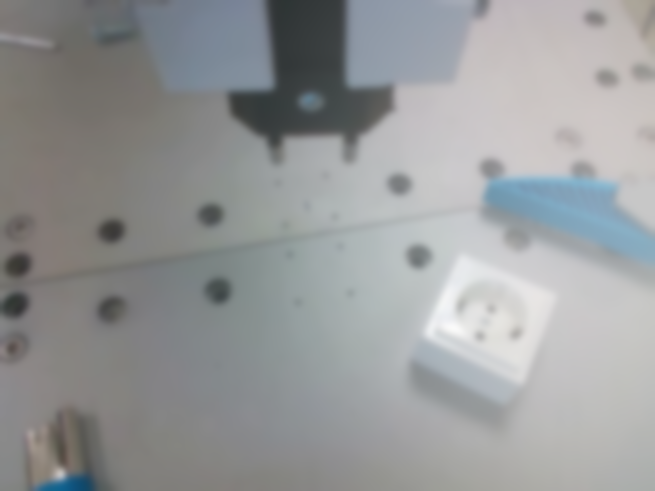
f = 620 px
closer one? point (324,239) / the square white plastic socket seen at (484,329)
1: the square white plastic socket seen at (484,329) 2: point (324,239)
1
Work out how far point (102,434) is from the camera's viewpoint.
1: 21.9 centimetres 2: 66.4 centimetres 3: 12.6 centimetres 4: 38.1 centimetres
4
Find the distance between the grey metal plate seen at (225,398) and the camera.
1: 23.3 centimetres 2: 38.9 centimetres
2
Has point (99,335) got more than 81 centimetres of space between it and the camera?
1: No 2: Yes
1
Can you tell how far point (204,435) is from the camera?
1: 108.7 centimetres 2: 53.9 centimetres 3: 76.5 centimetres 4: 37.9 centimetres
4
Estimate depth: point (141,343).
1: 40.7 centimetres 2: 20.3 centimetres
1
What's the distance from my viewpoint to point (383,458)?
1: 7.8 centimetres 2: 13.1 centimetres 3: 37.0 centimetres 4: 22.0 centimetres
3
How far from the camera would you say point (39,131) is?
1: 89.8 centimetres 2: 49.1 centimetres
2
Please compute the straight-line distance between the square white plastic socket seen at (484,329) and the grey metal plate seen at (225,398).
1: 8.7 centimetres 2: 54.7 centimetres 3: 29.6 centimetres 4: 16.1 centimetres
4
